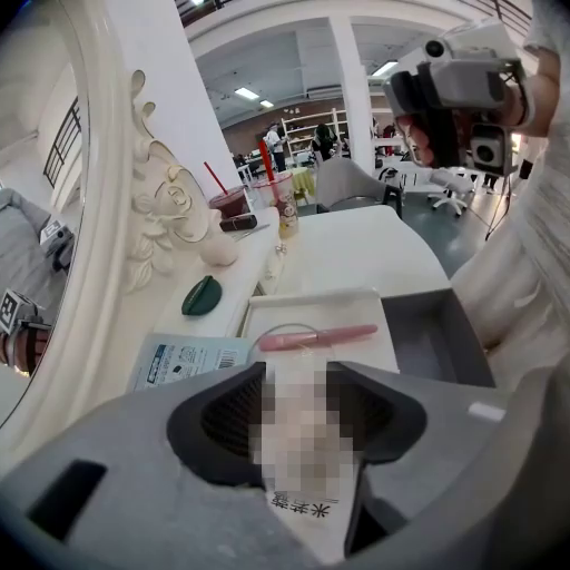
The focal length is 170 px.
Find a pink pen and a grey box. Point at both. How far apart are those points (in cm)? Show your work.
Pink pen: pixel (314, 335), depth ≈ 14.3 cm
Grey box: pixel (443, 335), depth ≈ 16.2 cm
Difference across the image ≈ 16.7 cm
Depth difference = 16.2 − 14.3 = 1.9 cm
Distance = √(difference across the image² + depth difference²) = √(16.7² + 1.9²) = 16.8 cm
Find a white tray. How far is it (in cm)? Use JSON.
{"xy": [273, 315], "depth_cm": 17.3}
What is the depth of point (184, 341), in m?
0.148
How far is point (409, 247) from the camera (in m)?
0.296
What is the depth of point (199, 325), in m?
0.164
